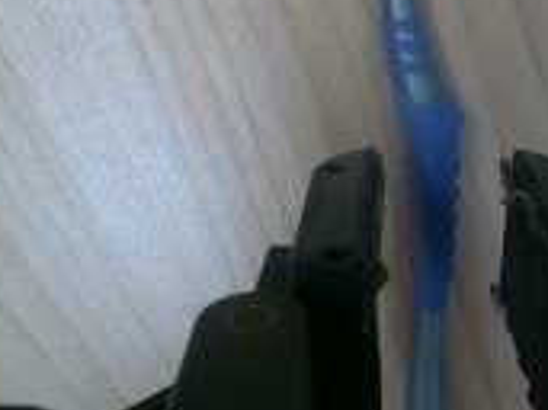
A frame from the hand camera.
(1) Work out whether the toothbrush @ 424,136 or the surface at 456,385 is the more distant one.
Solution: The surface at 456,385.
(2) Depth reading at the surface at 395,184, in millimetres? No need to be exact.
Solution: About 126mm.
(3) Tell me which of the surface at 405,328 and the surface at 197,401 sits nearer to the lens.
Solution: The surface at 197,401.
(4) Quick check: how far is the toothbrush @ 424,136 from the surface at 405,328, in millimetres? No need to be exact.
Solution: About 41mm.
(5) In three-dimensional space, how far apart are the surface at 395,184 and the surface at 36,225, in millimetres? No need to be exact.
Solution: About 65mm.
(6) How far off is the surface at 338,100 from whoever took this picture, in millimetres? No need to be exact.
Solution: About 123mm.
